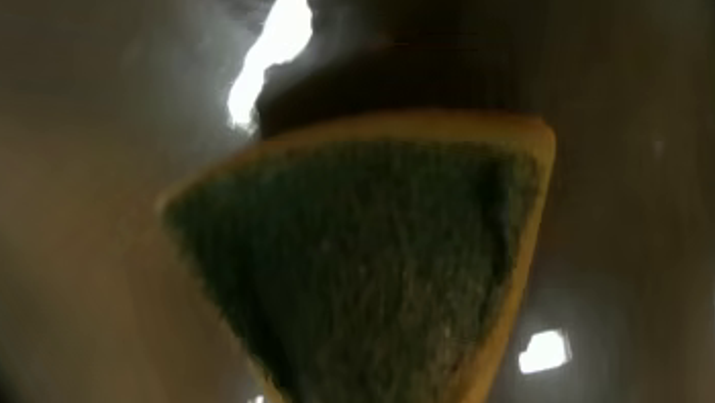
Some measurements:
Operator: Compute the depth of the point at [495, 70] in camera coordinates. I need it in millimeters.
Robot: 127 mm
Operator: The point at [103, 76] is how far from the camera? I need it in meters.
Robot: 0.132 m
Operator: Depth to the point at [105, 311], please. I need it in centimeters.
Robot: 15.0 cm
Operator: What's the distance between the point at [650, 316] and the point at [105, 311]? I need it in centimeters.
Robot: 12.2 cm
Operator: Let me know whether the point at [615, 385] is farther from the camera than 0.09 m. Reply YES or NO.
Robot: YES
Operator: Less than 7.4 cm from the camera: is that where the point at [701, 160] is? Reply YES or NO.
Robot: NO
